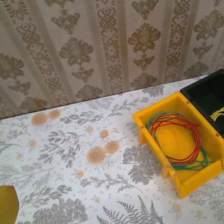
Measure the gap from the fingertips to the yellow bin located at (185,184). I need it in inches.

13.3 inches

